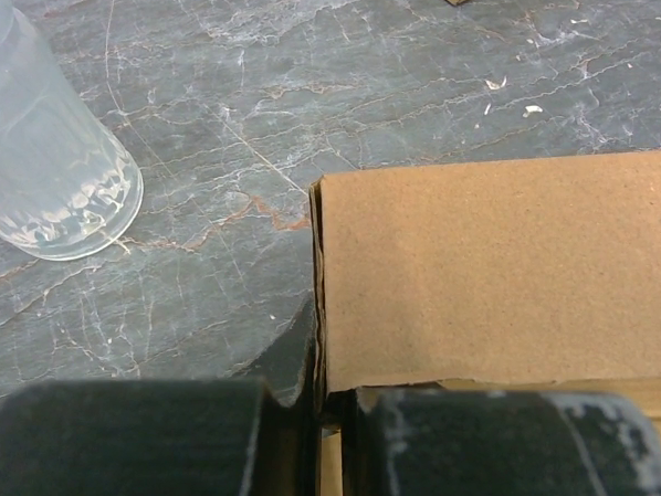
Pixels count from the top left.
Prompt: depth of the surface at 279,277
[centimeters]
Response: 18.8 cm

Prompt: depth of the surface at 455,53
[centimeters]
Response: 24.1 cm

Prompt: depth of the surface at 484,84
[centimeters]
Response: 22.9 cm

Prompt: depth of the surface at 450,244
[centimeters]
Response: 8.5 cm

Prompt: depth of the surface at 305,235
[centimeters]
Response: 19.6 cm

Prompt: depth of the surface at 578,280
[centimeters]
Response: 8.0 cm

